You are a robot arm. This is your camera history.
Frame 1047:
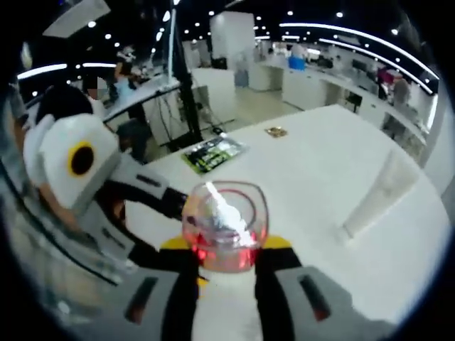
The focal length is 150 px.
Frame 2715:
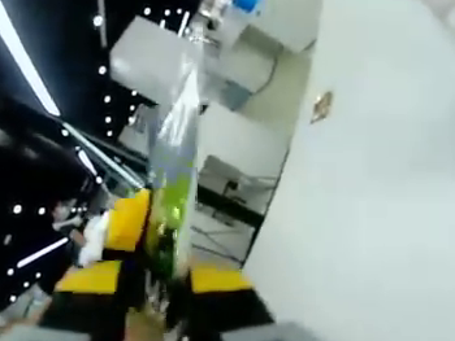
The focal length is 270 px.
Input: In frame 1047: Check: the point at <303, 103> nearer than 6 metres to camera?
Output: yes
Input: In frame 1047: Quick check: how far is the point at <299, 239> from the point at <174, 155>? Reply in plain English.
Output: Straight-line distance, the point at <299, 239> to the point at <174, 155>: 0.4 metres.
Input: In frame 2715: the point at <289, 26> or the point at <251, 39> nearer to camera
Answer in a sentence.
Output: Of the point at <289, 26> and the point at <251, 39>, the one in front from the camera's view is the point at <289, 26>.
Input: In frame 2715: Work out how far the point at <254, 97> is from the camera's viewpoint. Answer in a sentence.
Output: The point at <254, 97> is at a depth of 3.9 metres.
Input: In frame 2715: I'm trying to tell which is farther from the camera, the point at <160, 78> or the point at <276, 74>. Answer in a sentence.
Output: As for the point at <160, 78> and the point at <276, 74>, the farther away is the point at <160, 78>.
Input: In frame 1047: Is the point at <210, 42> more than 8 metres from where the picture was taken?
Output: no
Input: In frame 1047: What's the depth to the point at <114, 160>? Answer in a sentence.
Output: The estimated depth of the point at <114, 160> from the camera is 0.1 metres.
